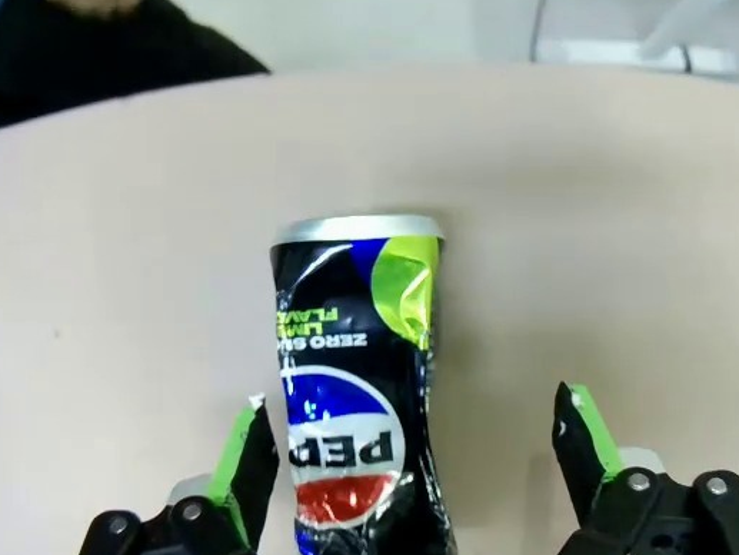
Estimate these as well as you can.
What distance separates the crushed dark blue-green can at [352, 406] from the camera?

Approximately 12.9cm

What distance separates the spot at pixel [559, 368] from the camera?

Approximately 16.3cm

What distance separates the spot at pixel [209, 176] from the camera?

Approximately 17.9cm

